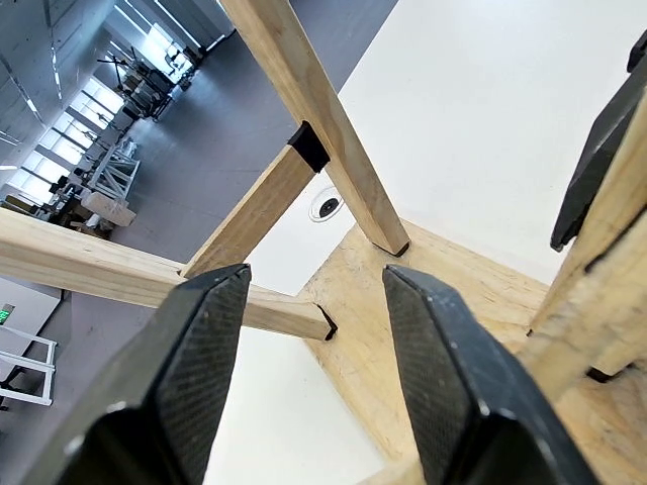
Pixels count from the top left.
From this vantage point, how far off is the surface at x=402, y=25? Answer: 0.48 metres.
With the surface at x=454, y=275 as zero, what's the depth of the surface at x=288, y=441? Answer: 0.04 metres.
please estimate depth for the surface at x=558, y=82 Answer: 0.26 metres.
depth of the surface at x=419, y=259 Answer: 0.24 metres.
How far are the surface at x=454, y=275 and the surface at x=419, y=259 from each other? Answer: 0.04 metres.
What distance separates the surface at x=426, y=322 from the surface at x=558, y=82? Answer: 0.31 metres.
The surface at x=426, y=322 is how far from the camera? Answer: 0.07 metres.
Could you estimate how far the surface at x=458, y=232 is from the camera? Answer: 0.24 metres.
